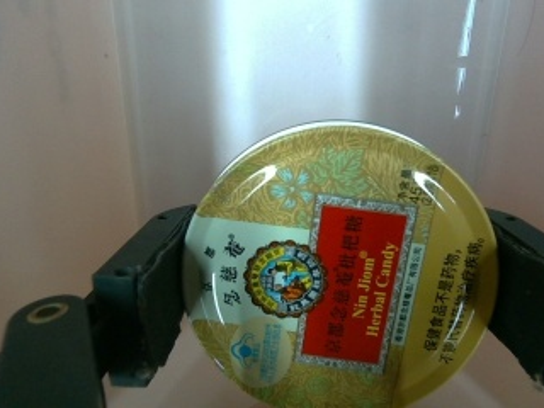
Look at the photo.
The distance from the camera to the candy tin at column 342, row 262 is 0.068 metres.
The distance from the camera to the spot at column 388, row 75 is 0.136 metres.
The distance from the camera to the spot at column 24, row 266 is 0.170 metres.
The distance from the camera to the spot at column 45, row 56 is 0.143 metres.
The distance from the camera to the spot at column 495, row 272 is 0.067 metres.
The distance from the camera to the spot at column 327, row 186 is 0.067 metres.
